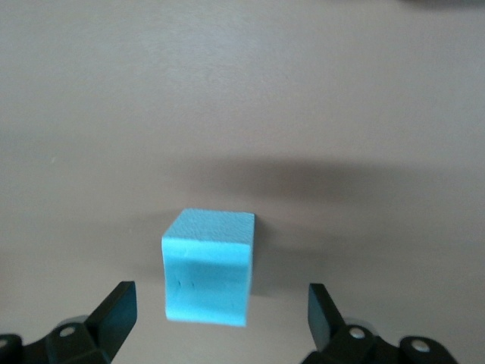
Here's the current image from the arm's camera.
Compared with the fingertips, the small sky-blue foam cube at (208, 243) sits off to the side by 1.3 cm to the left.
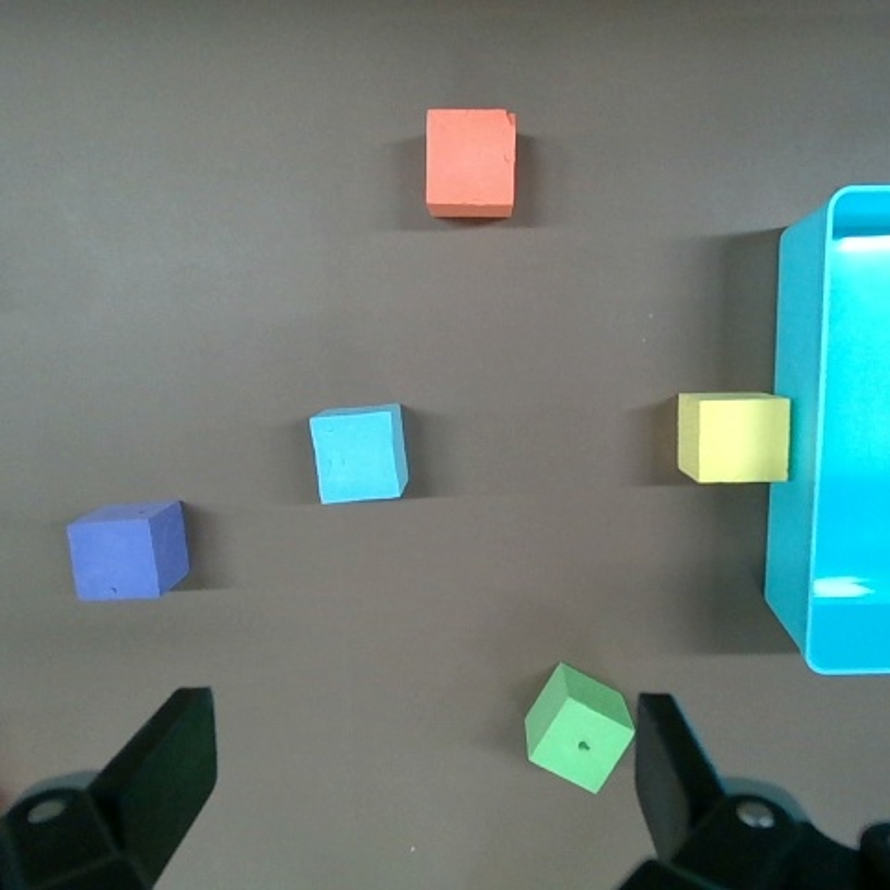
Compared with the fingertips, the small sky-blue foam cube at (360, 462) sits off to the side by 7.0 cm to the left.
